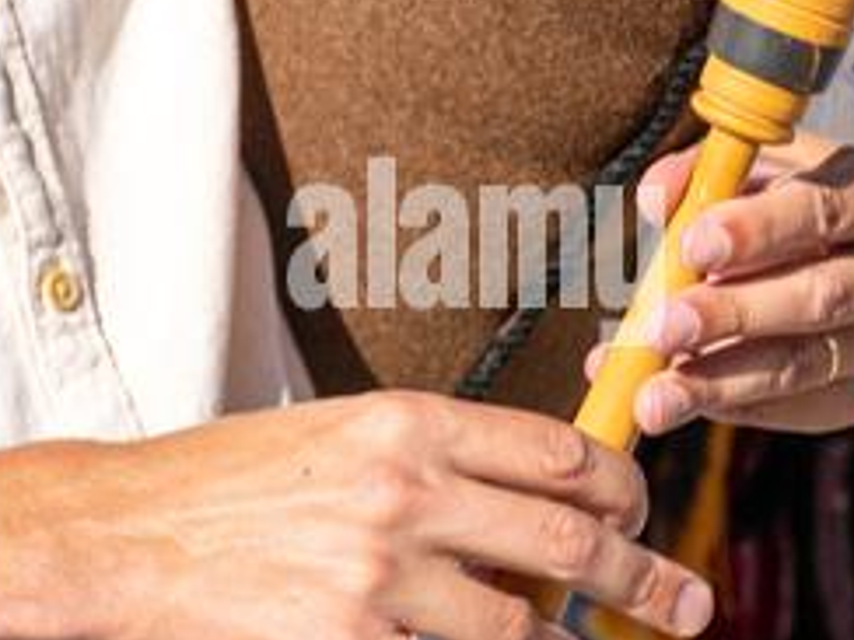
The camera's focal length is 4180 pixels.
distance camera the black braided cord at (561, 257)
Depth: 995 millimetres.
